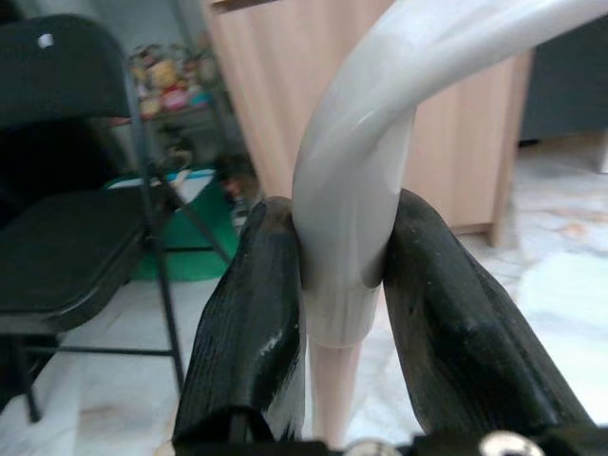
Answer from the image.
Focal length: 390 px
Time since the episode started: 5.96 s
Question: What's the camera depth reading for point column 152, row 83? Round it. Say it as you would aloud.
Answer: one hundred sixteen centimetres

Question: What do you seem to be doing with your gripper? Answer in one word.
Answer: Grasping

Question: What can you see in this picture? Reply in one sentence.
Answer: A curved, glossy white object is between my two black gripper fingers, with a black chair, a green container and a light wood cabinet behind it on a pale floor.

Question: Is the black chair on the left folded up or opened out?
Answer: The chair is opened out.

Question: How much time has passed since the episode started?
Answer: 5.96 s have passed since the episode started.

